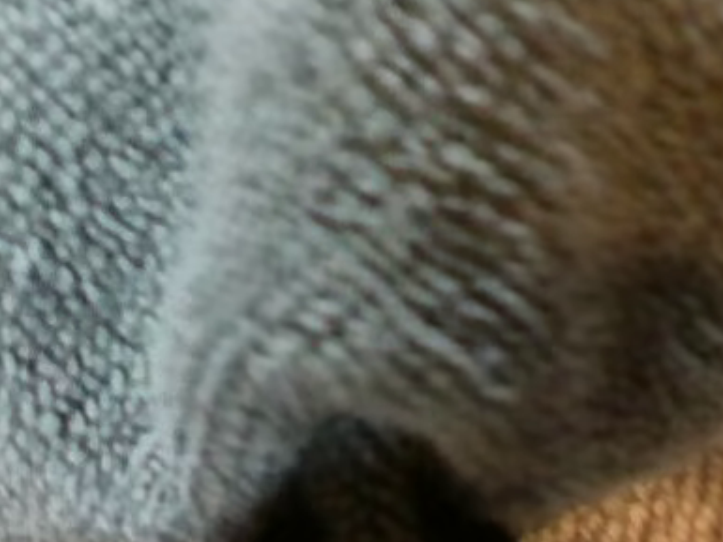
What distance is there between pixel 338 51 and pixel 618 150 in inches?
1.01

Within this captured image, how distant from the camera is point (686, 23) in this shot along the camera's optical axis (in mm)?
99

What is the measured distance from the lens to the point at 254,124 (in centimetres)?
10.4

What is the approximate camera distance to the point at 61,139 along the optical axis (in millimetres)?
108

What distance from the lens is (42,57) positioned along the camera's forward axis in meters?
0.11

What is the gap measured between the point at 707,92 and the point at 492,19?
0.065 feet

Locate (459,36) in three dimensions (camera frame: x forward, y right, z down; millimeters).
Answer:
(98, 8, -20)

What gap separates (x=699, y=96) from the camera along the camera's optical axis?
3.96 inches

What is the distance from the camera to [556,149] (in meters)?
0.10

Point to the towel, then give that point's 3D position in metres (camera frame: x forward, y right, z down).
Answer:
(273, 205), at (0.104, -0.008, -0.006)

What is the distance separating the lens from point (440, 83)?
0.10 meters

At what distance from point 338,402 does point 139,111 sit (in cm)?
3.3

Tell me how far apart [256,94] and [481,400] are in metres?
0.04

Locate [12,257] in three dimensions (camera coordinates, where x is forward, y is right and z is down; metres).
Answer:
(0.111, -0.034, -0.001)

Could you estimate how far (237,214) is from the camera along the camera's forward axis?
106 millimetres
